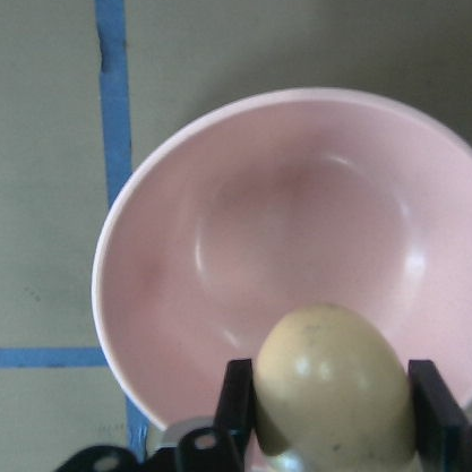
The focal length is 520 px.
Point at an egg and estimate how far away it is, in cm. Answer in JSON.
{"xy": [334, 410], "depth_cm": 13.2}
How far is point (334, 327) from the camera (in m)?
0.146
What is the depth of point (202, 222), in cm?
20.3
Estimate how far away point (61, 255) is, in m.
0.213
